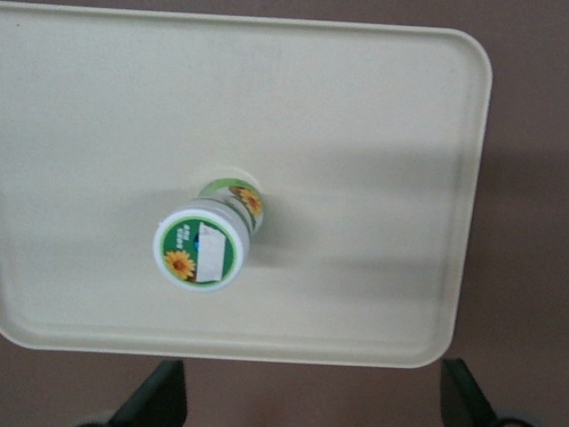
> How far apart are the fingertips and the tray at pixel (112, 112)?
about 25.5 centimetres
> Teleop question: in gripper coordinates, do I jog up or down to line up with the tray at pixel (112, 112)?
up
